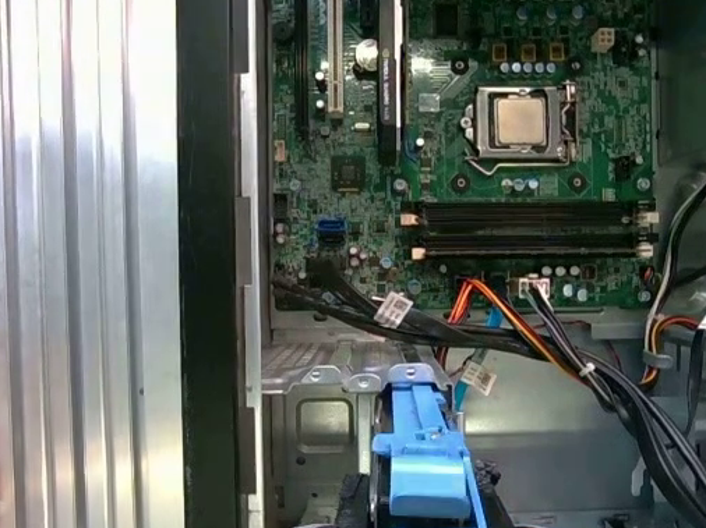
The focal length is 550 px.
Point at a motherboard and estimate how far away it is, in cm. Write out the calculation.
Pixel: (461, 81)
Opposite edges: (274, 123), (650, 123)
Size in the image = 650 - 274 = 376 px
Real size ~ 24.2 cm
Distance from the camera = focal length * real size / size in the image = 550 * 24.2 / 376 = 35.4 cm
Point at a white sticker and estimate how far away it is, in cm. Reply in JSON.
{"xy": [395, 307], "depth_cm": 27.9}
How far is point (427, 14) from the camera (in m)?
0.35
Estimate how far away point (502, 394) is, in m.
0.37
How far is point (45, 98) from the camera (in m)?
0.36
